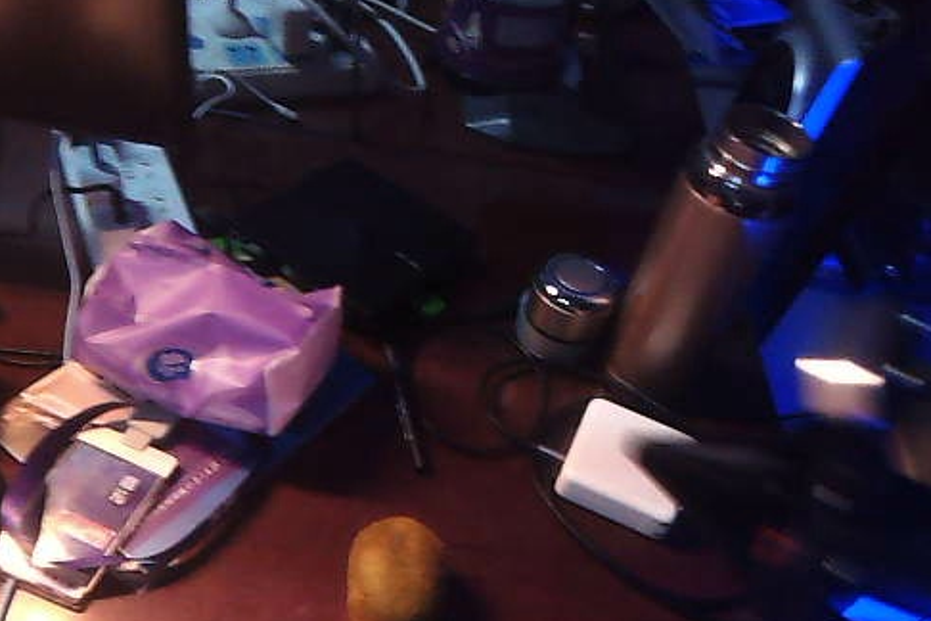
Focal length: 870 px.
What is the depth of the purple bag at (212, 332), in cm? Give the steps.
Actual size ≈ 14.9 cm
Edge pixels: (88, 283), (323, 377)
Apparent size = √((323 - 88)² + (377 - 283)²) = 253 px
Distance from the camera = focal length · actual size / apparent size = 870 · 14.9 / 253 = 51.2 cm
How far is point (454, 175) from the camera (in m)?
0.79
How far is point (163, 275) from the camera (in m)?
0.53
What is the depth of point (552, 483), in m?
0.59
